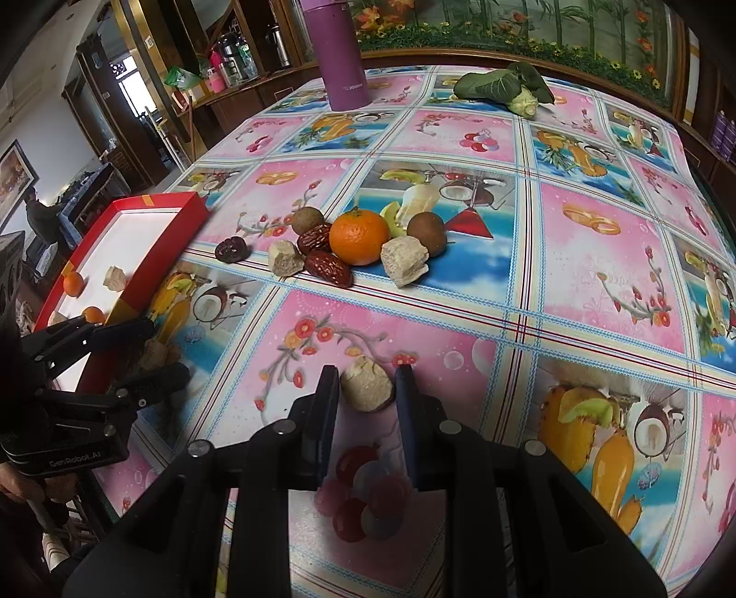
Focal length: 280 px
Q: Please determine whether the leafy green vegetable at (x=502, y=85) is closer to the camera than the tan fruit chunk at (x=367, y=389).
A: No
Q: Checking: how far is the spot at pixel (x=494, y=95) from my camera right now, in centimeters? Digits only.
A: 27.2
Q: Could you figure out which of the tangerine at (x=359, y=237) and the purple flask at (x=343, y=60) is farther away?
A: purple flask
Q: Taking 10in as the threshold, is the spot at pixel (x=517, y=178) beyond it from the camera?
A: No
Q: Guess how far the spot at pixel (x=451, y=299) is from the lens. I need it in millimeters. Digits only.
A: 147
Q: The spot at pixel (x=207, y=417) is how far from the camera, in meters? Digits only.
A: 0.133
